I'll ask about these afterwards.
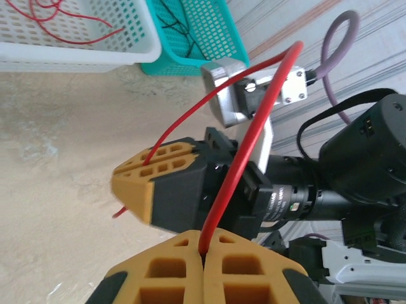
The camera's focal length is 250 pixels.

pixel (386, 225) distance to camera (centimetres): 19.9
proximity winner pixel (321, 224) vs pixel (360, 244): pixel (360, 244)
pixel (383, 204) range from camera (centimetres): 19.0
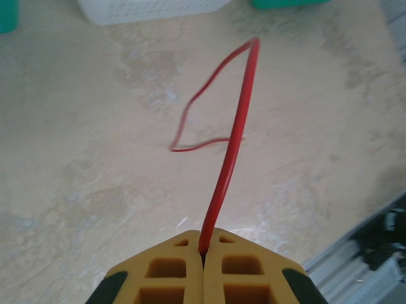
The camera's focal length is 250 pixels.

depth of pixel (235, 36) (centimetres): 39.4
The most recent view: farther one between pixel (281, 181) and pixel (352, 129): pixel (352, 129)
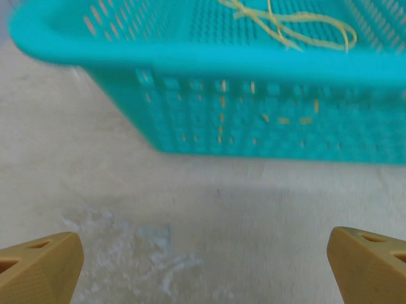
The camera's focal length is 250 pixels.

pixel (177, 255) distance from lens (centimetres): 14.2
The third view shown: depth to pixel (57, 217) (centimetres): 15.7
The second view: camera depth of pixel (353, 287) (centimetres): 40.7
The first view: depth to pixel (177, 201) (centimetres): 16.8
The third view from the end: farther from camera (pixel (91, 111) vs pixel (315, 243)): pixel (315, 243)
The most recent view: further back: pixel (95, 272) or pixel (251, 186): pixel (251, 186)
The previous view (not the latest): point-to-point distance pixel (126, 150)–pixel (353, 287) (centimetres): 42.7
